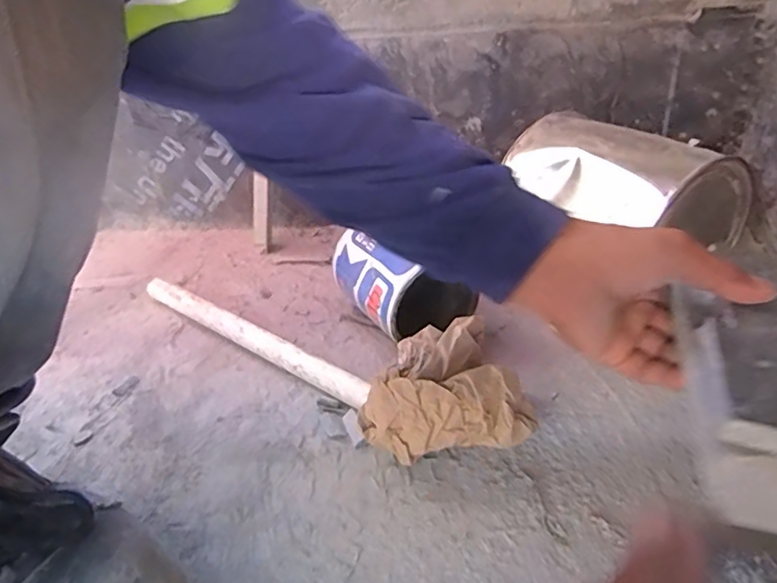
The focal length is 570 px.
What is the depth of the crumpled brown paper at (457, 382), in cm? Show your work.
Opposite edges: (357, 420), (519, 380)
True size ≈ 13.6 cm
Size in pixels = √((519 - 357)² + (420 - 380)²) = 167 px
Distance from the camera = focal length · true size / size in pixels = 570 · 13.6 / 167 = 46.4 cm
